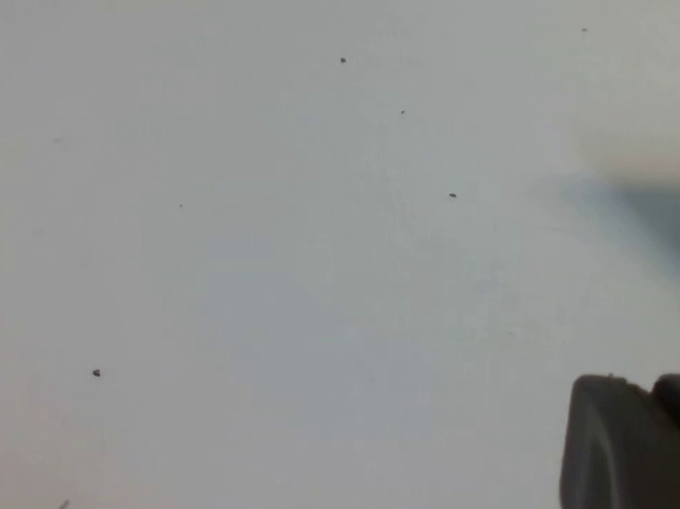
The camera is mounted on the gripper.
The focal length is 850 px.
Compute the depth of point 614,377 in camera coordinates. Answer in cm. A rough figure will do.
29 centimeters
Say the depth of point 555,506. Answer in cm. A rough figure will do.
25 centimeters
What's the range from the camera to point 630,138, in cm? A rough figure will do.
40 centimeters
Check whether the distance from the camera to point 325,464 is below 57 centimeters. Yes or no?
yes
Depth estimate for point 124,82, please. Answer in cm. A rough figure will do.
40 centimeters
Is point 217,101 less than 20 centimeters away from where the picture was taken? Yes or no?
no
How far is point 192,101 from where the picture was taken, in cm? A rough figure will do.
39 centimeters
